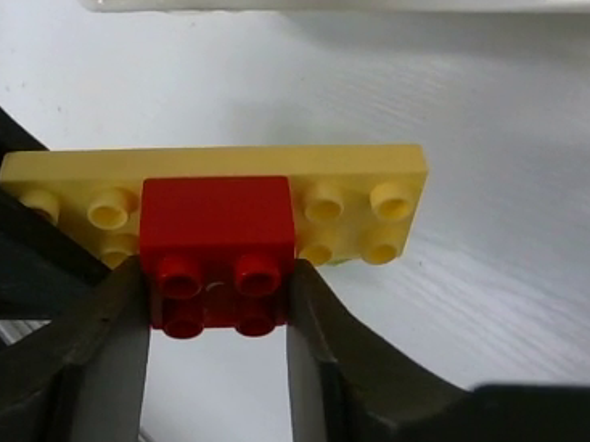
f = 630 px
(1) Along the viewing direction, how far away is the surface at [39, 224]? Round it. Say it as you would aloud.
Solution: Thirteen centimetres.
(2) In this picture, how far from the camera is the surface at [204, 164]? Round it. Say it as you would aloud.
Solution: Fourteen centimetres.
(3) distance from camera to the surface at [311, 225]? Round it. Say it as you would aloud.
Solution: Fifteen centimetres.
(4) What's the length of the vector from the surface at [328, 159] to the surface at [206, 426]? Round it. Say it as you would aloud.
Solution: Twenty-seven centimetres.
